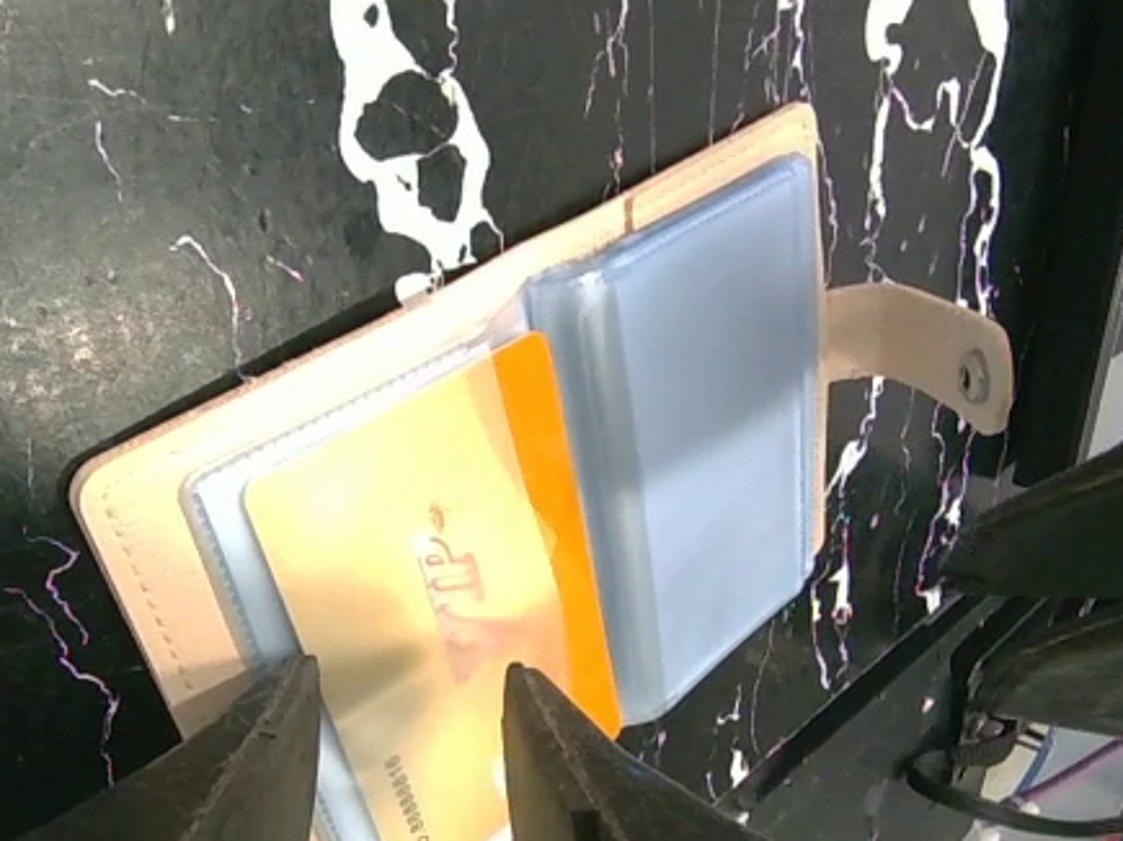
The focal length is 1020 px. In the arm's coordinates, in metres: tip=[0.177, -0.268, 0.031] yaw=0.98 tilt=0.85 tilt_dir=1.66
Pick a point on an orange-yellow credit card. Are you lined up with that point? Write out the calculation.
Orange-yellow credit card: at (424, 543)
Spot straight below the gripper: (371, 665)
Error right in the picture ~ 0.009 m
Error up in the picture ~ 0.018 m
Picture right, in the arm's axes = (cos(yaw), sin(yaw)) = (cos(0.98), sin(0.98)) = (0.557, 0.830)
Picture up, in the arm's axes = (-sin(yaw), cos(yaw)) = (-0.830, 0.557)
Move = error right * picture right + error up * picture up = 0.009 * (0.557, 0.830) + 0.018 * (-0.830, 0.557) = (-0.010, 0.017) m
Target = tip + move = (0.177, -0.268) + (-0.010, 0.017) = (0.167, -0.251) m
Length of the move = sqrt((-0.010)**2 + 0.017**2) = 0.01972 m
Lined up (within 0.02 m)? 0.01972 < 0.02, so yes
